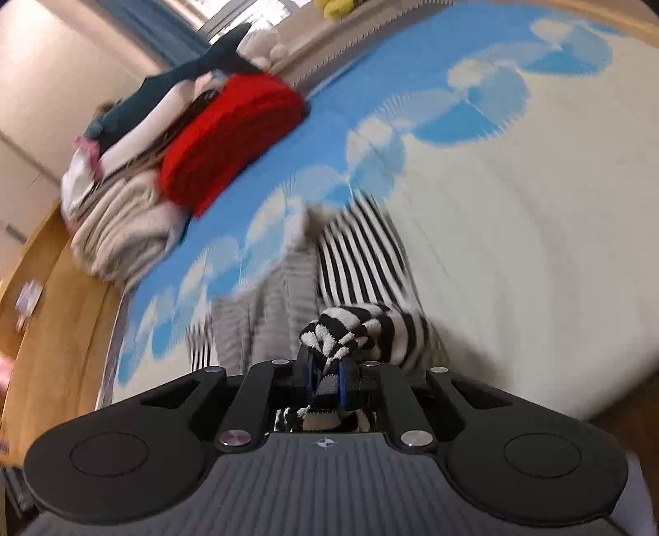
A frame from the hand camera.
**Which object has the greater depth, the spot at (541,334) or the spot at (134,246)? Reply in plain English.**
Looking at the spot at (541,334) and the spot at (134,246), the one further back is the spot at (134,246).

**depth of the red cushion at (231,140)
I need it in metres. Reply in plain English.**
The depth of the red cushion at (231,140) is 0.887 meters.

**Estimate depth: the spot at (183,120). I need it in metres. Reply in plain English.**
From the viewpoint of this photo, the spot at (183,120) is 0.897 meters away.

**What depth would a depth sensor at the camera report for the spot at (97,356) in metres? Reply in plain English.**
The camera's distance to the spot at (97,356) comes out to 1.007 meters.

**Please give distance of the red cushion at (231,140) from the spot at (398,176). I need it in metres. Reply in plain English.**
The segment joining the red cushion at (231,140) and the spot at (398,176) has a length of 0.641 meters.

